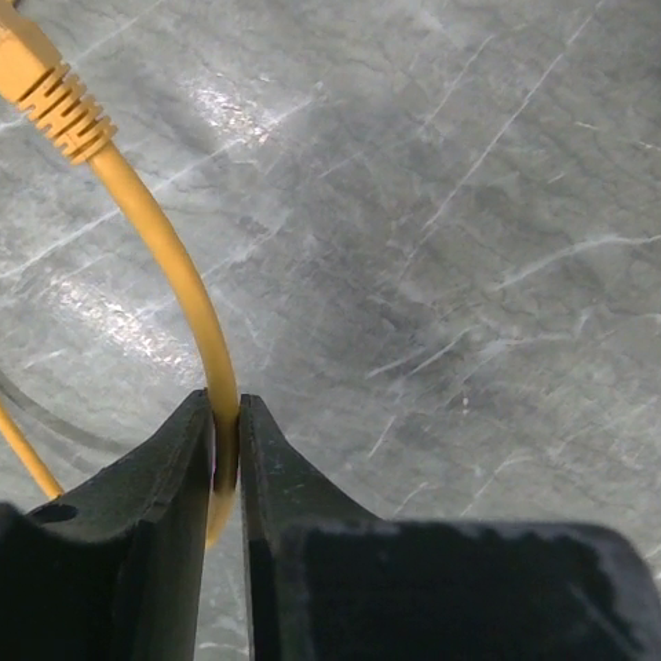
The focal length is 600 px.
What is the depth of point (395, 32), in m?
0.20
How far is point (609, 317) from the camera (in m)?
0.22
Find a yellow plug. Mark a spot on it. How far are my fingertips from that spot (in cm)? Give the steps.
Where the fingertips would meet: pixel (225, 404), depth ≈ 14.9 cm
Yellow plug: pixel (14, 55), depth ≈ 10.3 cm
Forward = object depth - fingertip depth = 10.3 - 14.9 = -4.6 cm
Right of the fingertips ≈ -3.5 cm
Down from the fingertips ≈ -6.6 cm
Total distance = √(forward² + right² + down²) = √((-4.6)² + (-3.5)² + (-6.6)²) = 8.8 cm
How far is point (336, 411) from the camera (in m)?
0.23
